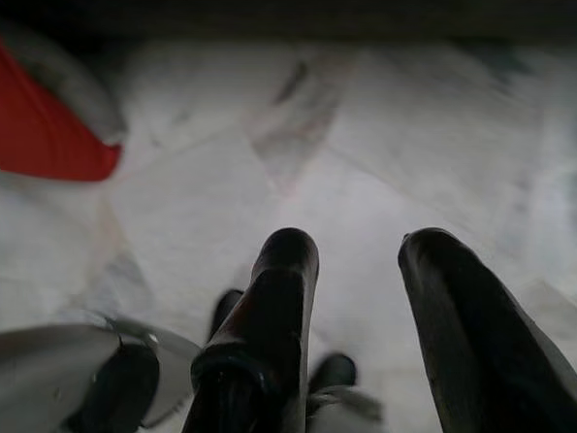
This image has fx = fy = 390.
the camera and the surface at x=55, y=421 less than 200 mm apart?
no
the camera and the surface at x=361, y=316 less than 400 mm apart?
no
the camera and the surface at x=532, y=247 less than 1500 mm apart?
yes
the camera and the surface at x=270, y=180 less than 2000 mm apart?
yes
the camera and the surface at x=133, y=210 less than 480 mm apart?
no
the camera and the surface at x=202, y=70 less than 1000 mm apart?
yes
